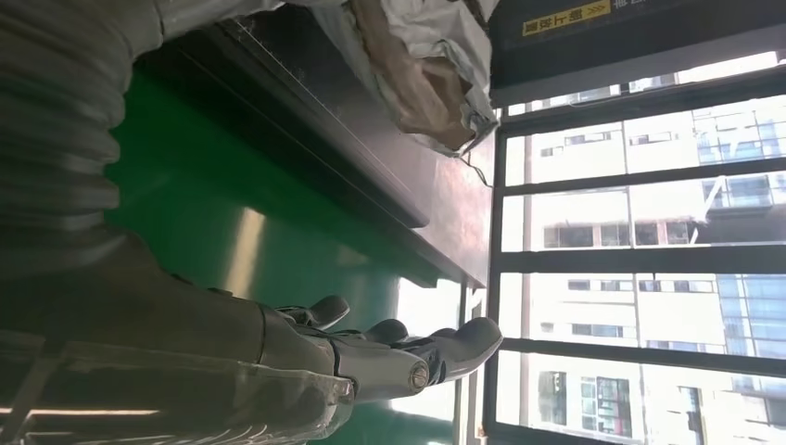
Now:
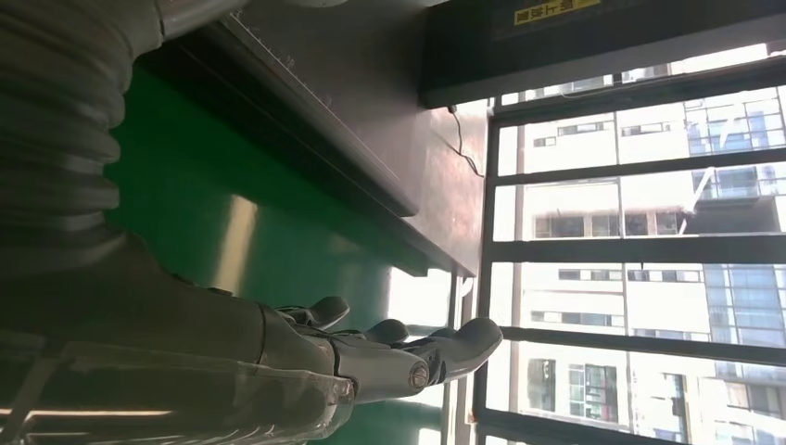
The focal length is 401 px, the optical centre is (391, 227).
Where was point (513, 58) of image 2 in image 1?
[522, 69]
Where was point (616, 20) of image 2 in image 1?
[626, 30]
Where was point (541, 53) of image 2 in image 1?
[550, 63]
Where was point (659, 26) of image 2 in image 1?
[670, 35]
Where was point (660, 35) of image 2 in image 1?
[671, 44]
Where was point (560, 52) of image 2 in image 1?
[569, 62]
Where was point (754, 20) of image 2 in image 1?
[767, 28]
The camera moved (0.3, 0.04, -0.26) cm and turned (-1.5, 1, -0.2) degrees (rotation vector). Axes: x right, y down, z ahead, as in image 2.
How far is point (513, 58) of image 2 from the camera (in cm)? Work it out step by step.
In image 1: (522, 69)
Lens distortion: small
Corrected for the turn = (522, 69) rotated by (1.5, -1, 0.2) degrees = (516, 58)
Parallax in x = 516 − 513 = 3 px, too small to triangulate
Depth by eye ≈ 43.4 cm
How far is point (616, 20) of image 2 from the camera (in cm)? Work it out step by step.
In image 1: (626, 30)
Lens distortion: small
Corrected for the turn = (626, 30) rotated by (1.5, -1, 0.2) degrees = (620, 20)
Parallax in x = 620 − 616 = 4 px, too small to triangulate
Depth by eye ≈ 39.1 cm
